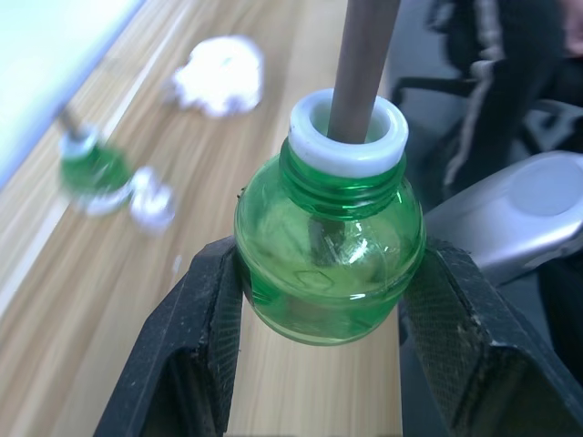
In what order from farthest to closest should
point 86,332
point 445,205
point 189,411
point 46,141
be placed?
point 445,205
point 46,141
point 86,332
point 189,411

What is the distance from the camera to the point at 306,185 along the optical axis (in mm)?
68

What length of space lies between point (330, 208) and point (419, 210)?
2.4cm

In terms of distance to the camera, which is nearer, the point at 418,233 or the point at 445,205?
the point at 418,233

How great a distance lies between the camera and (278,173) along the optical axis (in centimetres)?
7.6

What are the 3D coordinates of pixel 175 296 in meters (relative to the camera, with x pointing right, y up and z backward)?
(-0.022, -0.015, -0.069)

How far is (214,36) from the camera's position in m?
0.410

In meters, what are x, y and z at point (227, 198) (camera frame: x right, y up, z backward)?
(-0.047, 0.014, -0.272)

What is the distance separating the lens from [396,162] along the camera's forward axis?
66mm

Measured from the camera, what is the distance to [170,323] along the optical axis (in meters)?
0.064

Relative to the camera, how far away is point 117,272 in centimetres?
23.4

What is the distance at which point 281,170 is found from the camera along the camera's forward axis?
0.074 metres

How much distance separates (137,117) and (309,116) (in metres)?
0.298

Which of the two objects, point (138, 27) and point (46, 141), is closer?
point (46, 141)

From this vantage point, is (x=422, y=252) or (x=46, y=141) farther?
(x=46, y=141)

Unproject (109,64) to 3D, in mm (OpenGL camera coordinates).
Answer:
(-188, 160, -375)

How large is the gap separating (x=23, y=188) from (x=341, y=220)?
0.294m

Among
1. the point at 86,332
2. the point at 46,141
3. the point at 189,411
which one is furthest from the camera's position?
the point at 46,141

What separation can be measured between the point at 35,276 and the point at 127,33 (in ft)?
1.016

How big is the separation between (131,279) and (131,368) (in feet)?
0.625

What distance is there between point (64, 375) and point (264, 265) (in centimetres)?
18.7

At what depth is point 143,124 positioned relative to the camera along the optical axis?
318mm

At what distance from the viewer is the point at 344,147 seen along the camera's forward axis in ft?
0.205
